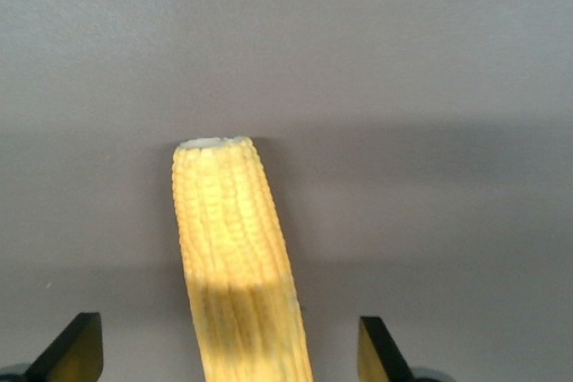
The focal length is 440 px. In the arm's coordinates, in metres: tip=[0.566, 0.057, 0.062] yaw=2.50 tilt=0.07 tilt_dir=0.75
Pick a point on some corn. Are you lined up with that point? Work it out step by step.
Corn: at (237, 291)
Where the gripper would land: (237, 300)
Gap right in the image ≈ 0.001 m
Gap up in the image ≈ 0.004 m
Image right, in the arm's axes = (cos(yaw), sin(yaw)) = (cos(2.50), sin(2.50)) = (-0.801, 0.598)
Image up, in the arm's axes = (-sin(yaw), cos(yaw)) = (-0.598, -0.801)
Move = gap right * image right + gap up * image up = 0.001 * (-0.801, 0.598) + 0.004 * (-0.598, -0.801) = (-0.003, -0.003) m
New position = tip + move = (0.566, 0.057) + (-0.003, -0.003) = (0.563, 0.054) m
Distance to move = sqrt((-0.003)^2 + (-0.003)^2) = 0.004 m
Lined up (within 0.02 m)? 0.004 < 0.02, so yes
